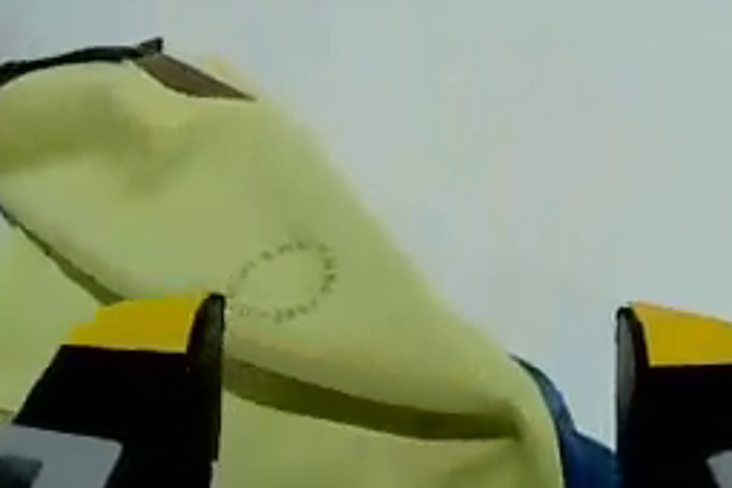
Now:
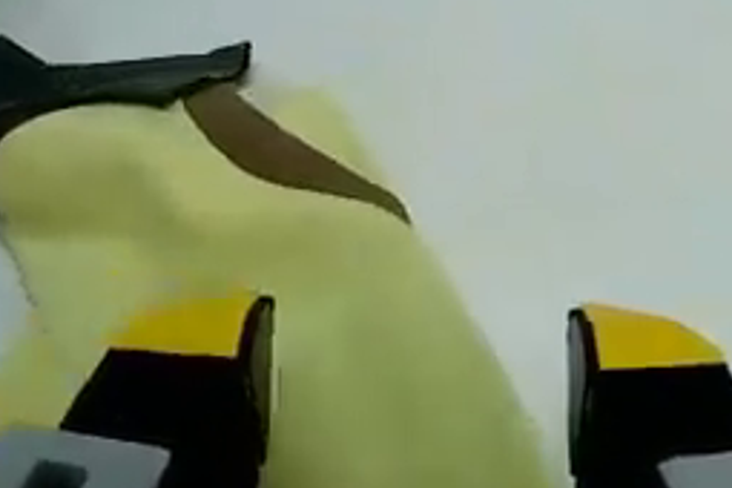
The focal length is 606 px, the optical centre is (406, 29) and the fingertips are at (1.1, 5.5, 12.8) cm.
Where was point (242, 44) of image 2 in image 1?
[156, 39]
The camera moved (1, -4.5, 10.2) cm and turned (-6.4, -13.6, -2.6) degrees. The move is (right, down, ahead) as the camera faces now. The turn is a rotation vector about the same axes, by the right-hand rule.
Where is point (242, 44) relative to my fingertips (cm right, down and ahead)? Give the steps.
In image 1: (156, 39)
Lens distortion: significant, but it mostly cancels in the depth
Corrected for the turn = (156, 39) rotated by (6.4, 13.6, 2.6) degrees = (313, -35)
Parallax in y = -35 - 44 = -79 px
Pixels from centre = -35 - 29 = -64 px
Depth = (focal length * move down - pixels from centre * move ahead) / parallax = (606 * (-4.5) - (-64) * 10.2) / (-79) = (-2727 - (-652.8)) / (-79) = -2074.2 / (-79) = 26.3 cm
Right of the camera ~ -7.3 cm
Down from the camera ~ 0.7 cm
From the fingertips = (right, down, depth) - fingertips = (-7.3, 0.7, 26.3) - (1.1, 5.5, 12.8) = (-8.4, -4.8, 13.5) cm
Between the fingers? no
